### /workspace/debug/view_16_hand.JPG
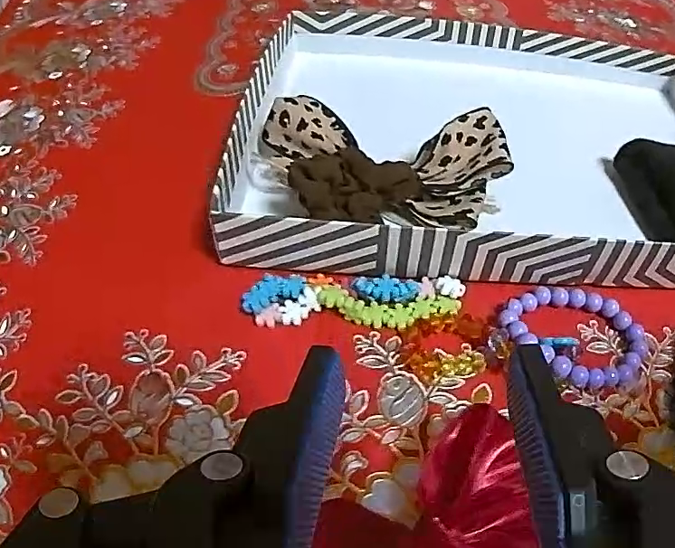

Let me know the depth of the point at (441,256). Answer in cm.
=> 25.4
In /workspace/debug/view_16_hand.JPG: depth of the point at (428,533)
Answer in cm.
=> 17.5
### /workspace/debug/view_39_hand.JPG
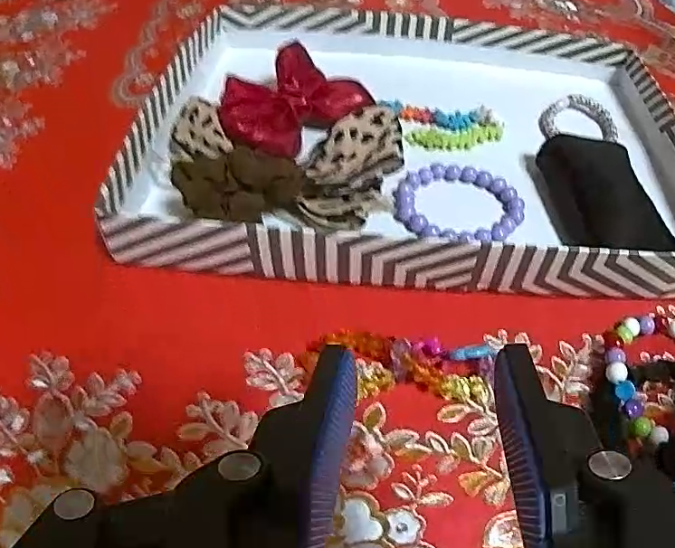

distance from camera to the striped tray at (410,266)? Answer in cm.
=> 25.2
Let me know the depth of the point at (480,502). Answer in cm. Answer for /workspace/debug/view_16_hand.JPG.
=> 17.9
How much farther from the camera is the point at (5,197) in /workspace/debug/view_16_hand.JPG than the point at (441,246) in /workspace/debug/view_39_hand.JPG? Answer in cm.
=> 7.5
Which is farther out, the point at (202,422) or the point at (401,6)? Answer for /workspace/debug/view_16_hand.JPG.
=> point at (401,6)
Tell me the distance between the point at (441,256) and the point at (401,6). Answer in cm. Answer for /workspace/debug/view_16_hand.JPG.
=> 34.8
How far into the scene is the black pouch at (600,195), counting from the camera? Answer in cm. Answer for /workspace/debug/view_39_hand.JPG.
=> 26.5
